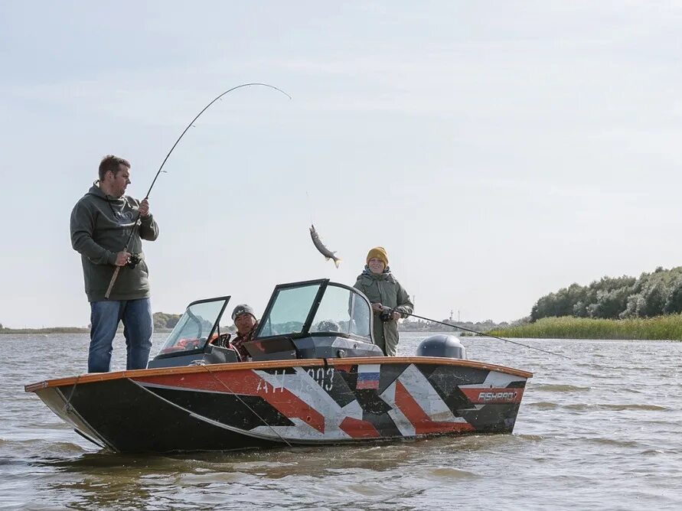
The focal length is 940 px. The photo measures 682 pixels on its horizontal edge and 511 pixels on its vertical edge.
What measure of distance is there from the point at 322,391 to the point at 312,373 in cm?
18

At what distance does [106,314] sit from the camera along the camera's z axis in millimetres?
6720

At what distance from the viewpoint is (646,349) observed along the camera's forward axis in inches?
1188

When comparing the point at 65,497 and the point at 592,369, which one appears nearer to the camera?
the point at 65,497

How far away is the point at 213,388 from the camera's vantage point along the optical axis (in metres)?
6.75

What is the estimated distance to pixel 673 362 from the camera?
70.1 ft

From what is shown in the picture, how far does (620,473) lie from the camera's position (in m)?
6.66

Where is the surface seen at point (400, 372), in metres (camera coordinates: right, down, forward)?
(0.48, 0.95, 7.61)

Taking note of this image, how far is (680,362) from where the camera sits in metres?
21.3

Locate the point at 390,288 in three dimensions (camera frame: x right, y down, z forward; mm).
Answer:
(472, 309, 8943)

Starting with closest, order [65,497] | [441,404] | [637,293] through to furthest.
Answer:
[65,497]
[441,404]
[637,293]

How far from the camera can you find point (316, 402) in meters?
7.21

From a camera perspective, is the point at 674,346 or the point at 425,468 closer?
the point at 425,468

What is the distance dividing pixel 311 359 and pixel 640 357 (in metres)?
18.8

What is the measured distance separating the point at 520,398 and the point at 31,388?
14.6 ft

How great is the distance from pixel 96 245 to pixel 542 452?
3914 millimetres

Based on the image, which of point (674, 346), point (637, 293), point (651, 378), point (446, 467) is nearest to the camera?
point (446, 467)

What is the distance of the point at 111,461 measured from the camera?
6.95m

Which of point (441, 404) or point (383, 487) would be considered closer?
point (383, 487)

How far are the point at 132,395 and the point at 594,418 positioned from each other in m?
5.58

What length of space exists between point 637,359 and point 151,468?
60.6 feet

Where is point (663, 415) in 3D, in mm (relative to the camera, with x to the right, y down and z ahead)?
(3533, 1758, 10310)

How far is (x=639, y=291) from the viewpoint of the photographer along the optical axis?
6227cm
